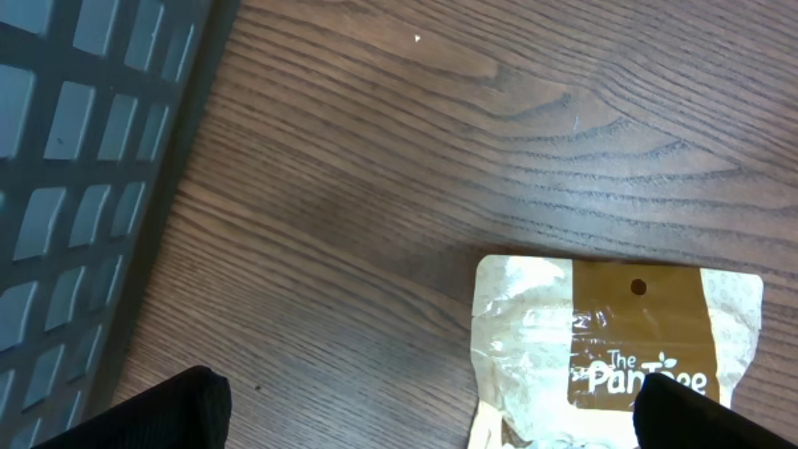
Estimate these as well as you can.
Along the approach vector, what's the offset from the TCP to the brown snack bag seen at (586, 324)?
3.2 inches

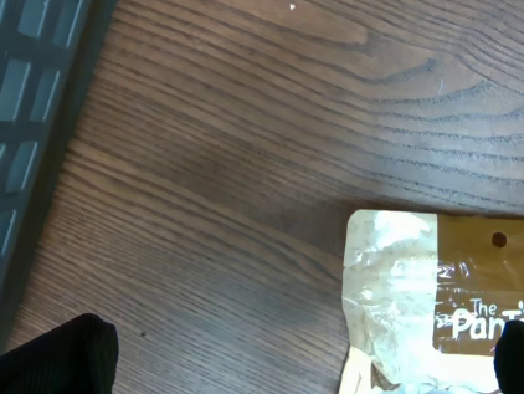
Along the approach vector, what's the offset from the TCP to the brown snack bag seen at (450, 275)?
3.2 inches

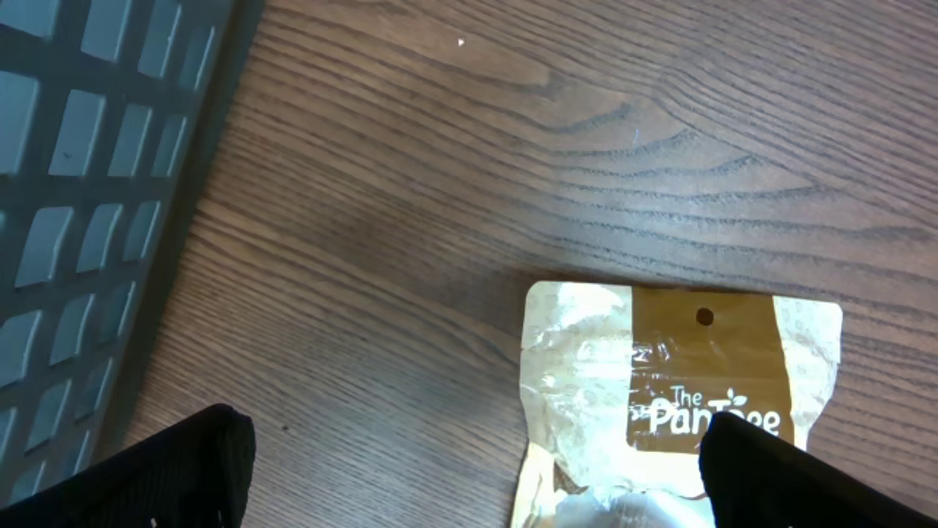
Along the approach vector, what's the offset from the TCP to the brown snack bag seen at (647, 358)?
3.2 inches

